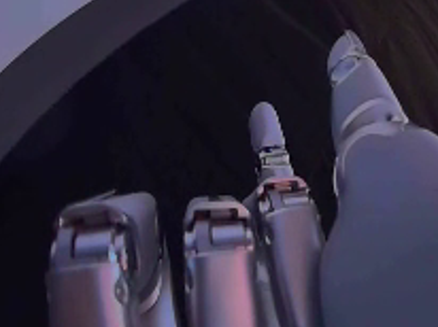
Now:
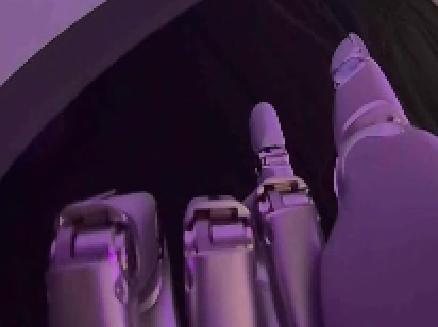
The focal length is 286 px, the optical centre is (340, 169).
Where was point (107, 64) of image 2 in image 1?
[97, 61]
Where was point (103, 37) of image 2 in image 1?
[92, 34]
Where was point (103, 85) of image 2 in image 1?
[93, 82]
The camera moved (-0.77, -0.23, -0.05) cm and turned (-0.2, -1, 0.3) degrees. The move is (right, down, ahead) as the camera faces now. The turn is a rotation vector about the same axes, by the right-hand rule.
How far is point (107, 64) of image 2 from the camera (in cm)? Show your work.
Match in image 1: (97, 61)
Lens distortion: too large to triangulate
Estimated depth: about 22.3 cm
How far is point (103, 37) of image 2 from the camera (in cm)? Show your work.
Match in image 1: (92, 34)
Lens distortion: too large to triangulate
Estimated depth: about 19.3 cm
